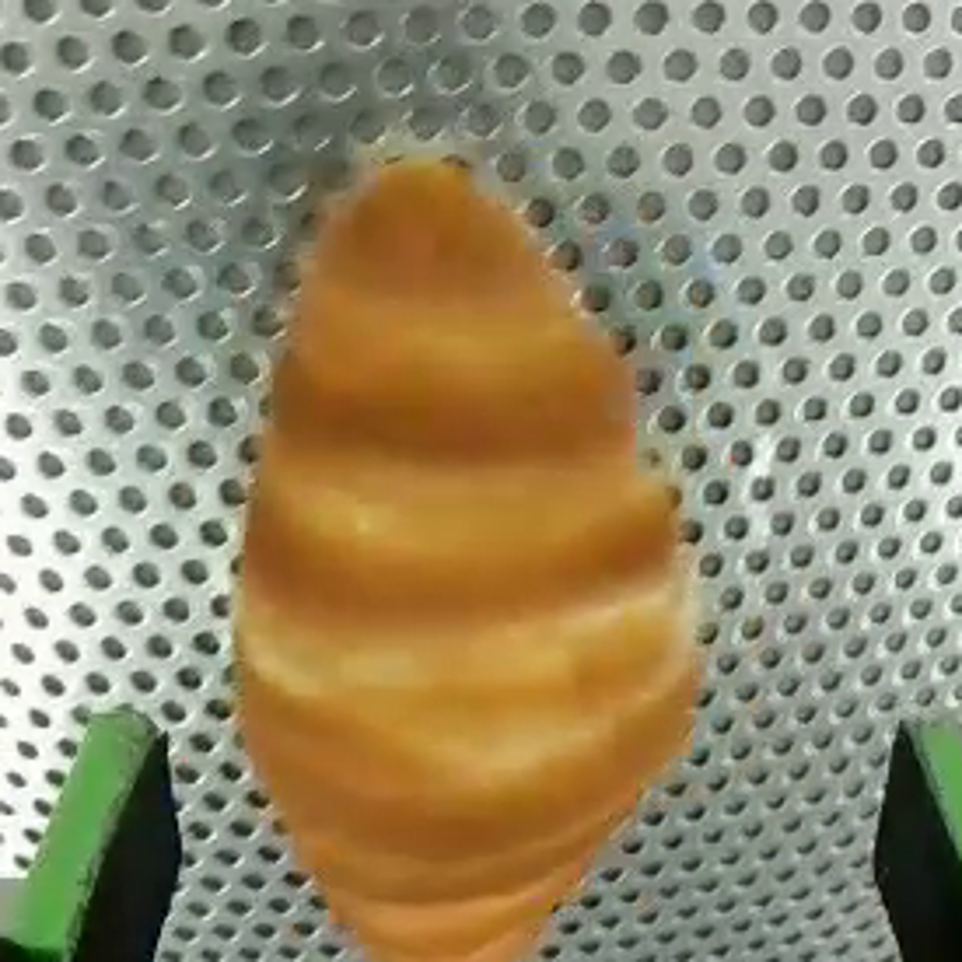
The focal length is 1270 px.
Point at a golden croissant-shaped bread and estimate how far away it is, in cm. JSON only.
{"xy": [467, 652], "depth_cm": 15.9}
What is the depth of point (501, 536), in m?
0.159
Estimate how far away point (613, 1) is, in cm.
17.1
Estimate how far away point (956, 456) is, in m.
0.208
